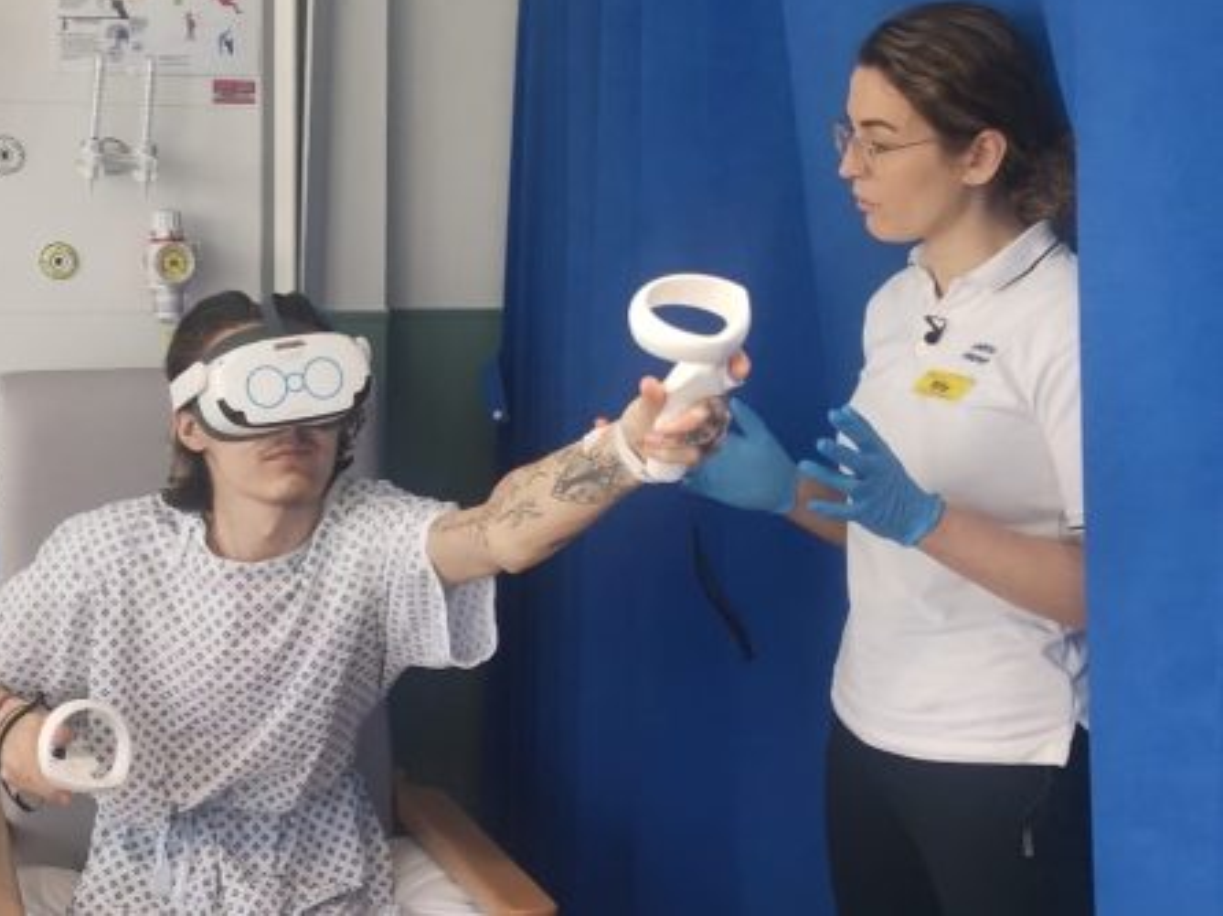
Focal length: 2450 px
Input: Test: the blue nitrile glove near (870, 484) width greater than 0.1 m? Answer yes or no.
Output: no
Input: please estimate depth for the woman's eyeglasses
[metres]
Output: about 2.49 m
